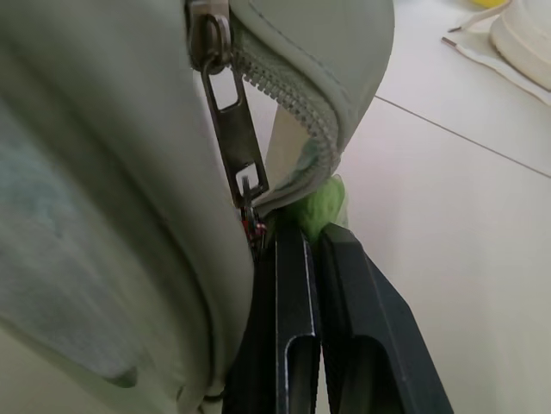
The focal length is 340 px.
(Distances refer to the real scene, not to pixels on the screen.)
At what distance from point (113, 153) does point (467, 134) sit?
0.900ft

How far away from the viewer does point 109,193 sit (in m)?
0.067

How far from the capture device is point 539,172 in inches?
9.99

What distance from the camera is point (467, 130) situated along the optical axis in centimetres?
26.6

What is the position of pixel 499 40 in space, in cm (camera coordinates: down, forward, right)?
(-17.3, 34.8, 23.5)

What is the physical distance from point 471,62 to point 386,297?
0.356 m

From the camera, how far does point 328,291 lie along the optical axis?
0.066 m

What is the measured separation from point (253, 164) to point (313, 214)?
0.060 ft

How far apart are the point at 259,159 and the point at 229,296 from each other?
3.3 cm

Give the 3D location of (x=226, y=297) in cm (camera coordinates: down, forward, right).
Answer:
(1.7, 6.3, -0.8)

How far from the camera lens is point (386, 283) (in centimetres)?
6.6

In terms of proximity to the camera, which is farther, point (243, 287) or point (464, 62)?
point (464, 62)

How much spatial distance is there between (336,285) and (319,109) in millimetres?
33

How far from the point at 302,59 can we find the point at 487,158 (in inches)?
9.65

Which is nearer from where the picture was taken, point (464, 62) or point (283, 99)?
point (283, 99)

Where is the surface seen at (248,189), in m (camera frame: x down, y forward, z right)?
(-0.004, 0.081, -0.006)

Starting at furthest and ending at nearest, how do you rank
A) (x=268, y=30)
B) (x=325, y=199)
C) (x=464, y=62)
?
(x=464, y=62), (x=325, y=199), (x=268, y=30)

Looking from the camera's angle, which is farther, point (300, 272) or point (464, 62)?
point (464, 62)

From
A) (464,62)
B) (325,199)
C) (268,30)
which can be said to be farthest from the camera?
(464,62)

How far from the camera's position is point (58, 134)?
0.062m

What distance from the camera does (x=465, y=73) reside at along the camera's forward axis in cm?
31.5

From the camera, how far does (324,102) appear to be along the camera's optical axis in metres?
0.064

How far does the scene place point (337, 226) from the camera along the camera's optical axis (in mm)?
78
